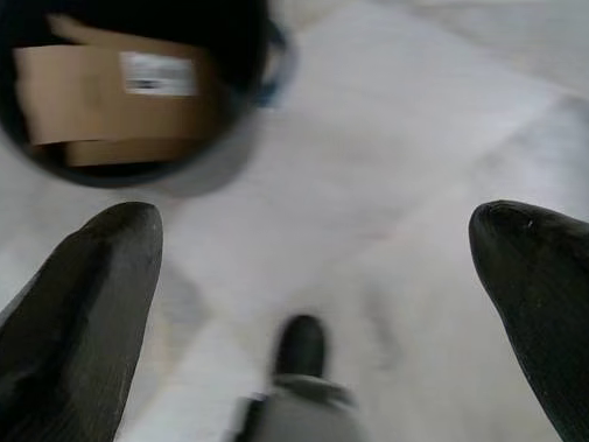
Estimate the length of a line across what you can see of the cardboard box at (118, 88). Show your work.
True span ≈ 15.1 cm
Opposite edges: (115, 33), (124, 162)
Apparent span = √((124 - 115)² + (162 - 33)²) = 129 px
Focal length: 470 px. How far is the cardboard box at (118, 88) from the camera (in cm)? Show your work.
Distance from the camera = focal length · true span / apparent span = 470 · 15.1 / 129 = 55.0 cm
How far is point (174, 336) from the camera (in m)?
0.659
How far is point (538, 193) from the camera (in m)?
0.628
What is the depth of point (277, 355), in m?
0.635
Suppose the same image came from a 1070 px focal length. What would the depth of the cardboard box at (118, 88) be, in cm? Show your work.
Distance from the camera = focal length · true span / apparent span = 1070 · 15.1 / 129 = 125.2 cm
